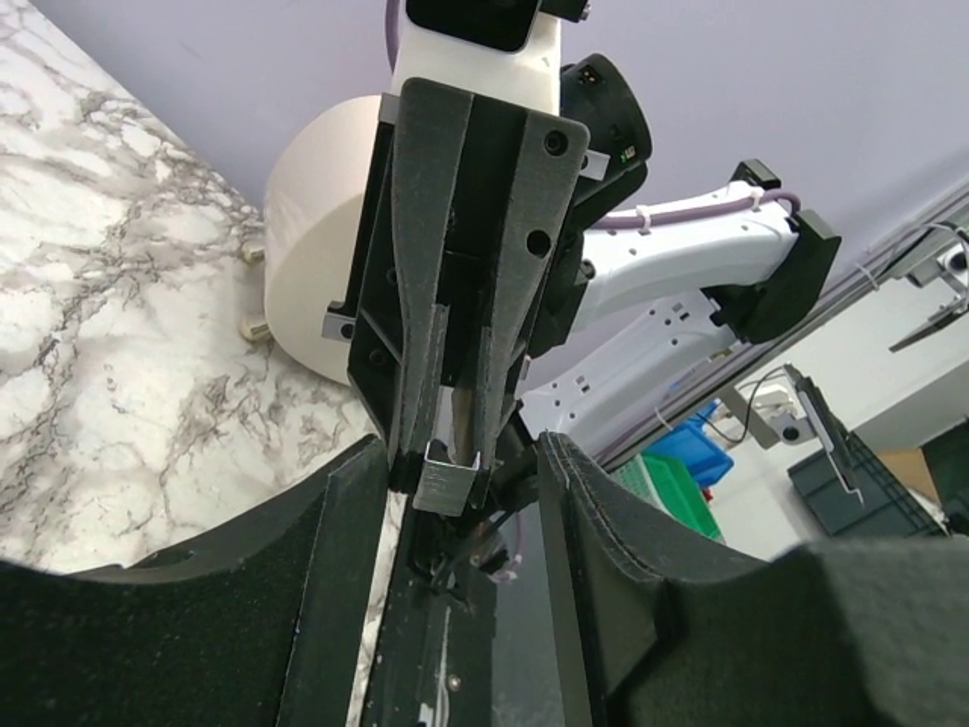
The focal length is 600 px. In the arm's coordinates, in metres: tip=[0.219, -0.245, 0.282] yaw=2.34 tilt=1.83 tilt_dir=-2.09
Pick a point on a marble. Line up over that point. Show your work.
Marble: at (153, 424)
Going straight down, the gripper lands at: (457, 448)
Error right in the picture ~ -0.058 m
Error up in the picture ~ 0.230 m
Picture right, in the arm's axes = (cos(yaw), sin(yaw)) = (cos(2.34), sin(2.34)) = (-0.696, 0.718)
Picture up, in the arm's axes = (-sin(yaw), cos(yaw)) = (-0.718, -0.696)
Move = error right * picture right + error up * picture up = -0.058 * (-0.696, 0.718) + 0.230 * (-0.718, -0.696) = (-0.125, -0.202) m
New position = tip + move = (0.219, -0.245) + (-0.125, -0.202) = (0.094, -0.447) m
Distance to move = sqrt((-0.125)**2 + (-0.202)**2) = 0.238 m
Lined up before the move (within 0.02 m)? 0.238 >= 0.02, so no
